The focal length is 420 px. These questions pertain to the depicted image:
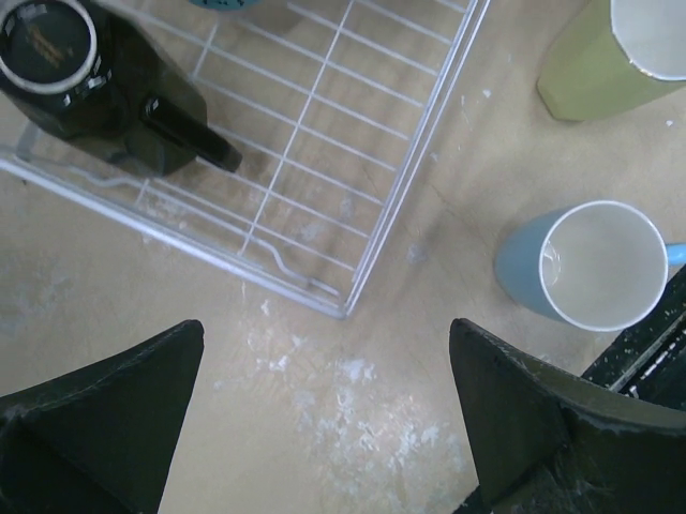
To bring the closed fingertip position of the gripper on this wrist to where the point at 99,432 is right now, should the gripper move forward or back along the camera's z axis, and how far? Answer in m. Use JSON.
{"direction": "back", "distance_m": 0.063}

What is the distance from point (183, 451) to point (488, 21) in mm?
451

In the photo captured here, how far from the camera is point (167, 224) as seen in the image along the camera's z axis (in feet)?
1.141

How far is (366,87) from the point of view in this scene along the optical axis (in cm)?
35.3

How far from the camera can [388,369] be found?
1.167 feet

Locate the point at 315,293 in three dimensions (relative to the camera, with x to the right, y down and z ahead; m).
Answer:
(-0.028, 0.028, 0.353)

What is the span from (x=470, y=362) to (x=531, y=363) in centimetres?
2.8

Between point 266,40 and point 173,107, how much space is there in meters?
0.157

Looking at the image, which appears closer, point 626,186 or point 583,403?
point 583,403

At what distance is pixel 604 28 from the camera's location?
253mm

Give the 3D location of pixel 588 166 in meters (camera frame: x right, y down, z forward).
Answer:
(0.210, -0.082, 0.360)

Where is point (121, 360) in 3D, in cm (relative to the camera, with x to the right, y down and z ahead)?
(-5.7, 2.5, 10.3)

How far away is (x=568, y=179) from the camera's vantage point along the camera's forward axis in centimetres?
36.0

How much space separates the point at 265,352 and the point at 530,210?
258 millimetres

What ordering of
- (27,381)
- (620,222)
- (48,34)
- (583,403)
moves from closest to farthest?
(583,403) < (48,34) < (620,222) < (27,381)

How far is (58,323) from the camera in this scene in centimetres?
34.6

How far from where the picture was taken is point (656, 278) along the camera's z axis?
260mm

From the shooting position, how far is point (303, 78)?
0.351 meters

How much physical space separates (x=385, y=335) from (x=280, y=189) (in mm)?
153

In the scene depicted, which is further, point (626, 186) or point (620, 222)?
point (626, 186)

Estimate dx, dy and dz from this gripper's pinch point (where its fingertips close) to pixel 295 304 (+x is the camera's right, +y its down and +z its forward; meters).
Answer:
(-0.037, 0.012, 0.204)

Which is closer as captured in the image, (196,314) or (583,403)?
(583,403)

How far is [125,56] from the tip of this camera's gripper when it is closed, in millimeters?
170

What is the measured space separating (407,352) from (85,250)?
0.936 ft

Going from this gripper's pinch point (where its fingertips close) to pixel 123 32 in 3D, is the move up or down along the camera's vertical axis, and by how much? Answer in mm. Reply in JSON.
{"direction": "up", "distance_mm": 138}

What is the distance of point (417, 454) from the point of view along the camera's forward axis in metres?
0.357

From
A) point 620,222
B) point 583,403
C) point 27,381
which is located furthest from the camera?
point 27,381
